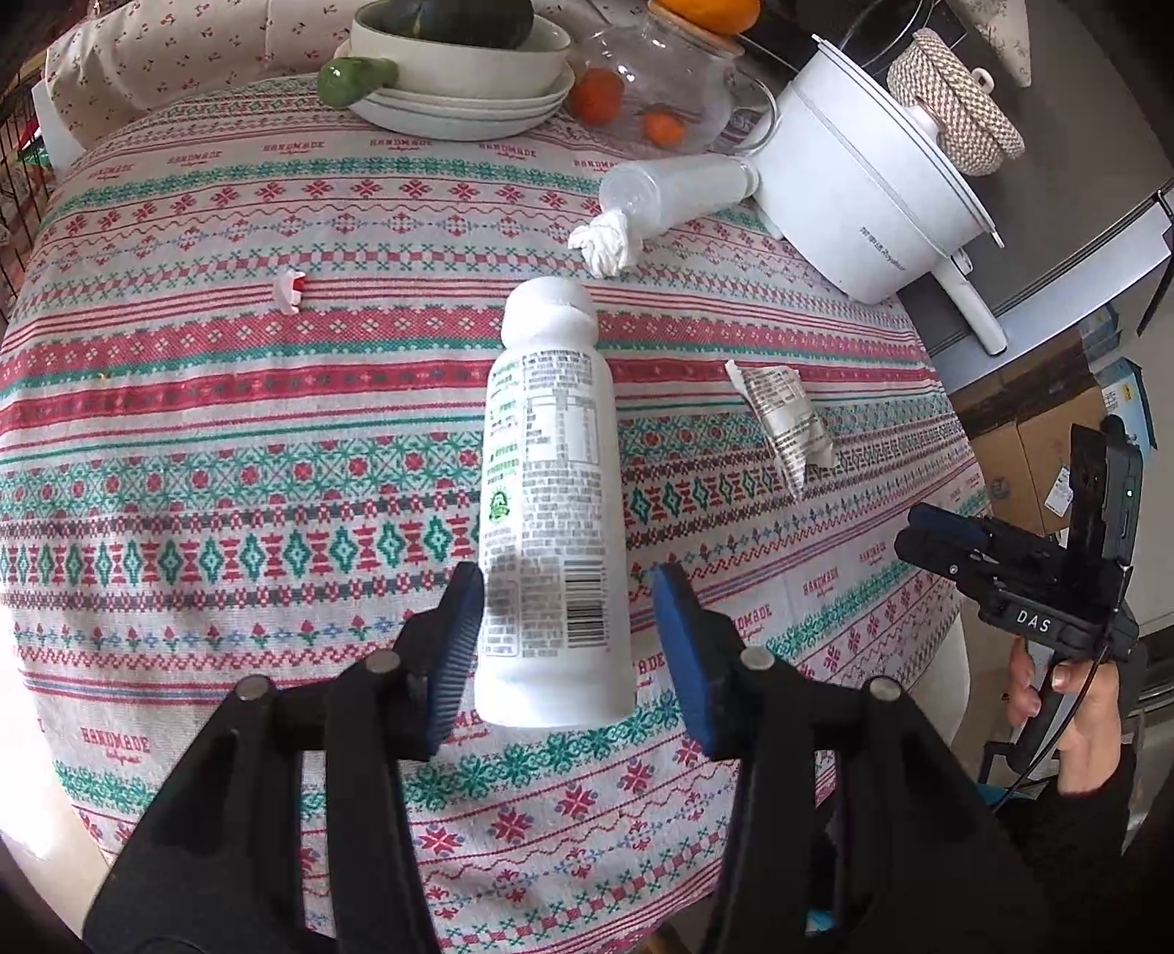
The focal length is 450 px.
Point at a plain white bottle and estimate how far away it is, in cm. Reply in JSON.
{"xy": [556, 630], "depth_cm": 10.8}
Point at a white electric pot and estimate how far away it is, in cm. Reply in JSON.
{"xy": [858, 187], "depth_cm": 24.5}
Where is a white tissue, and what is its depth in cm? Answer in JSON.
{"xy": [605, 243], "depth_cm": 21.7}
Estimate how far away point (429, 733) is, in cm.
6.5
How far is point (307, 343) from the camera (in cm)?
16.1
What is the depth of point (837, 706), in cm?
6.4
